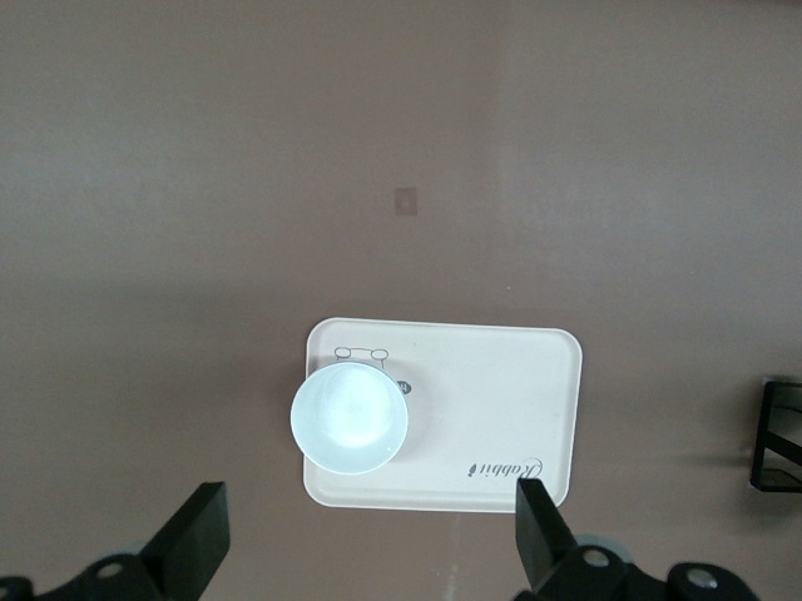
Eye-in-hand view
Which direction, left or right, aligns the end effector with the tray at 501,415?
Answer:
right
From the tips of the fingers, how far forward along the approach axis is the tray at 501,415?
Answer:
0.384 m
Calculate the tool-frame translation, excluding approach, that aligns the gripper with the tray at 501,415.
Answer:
right: 0.120 m, then down: 0.097 m
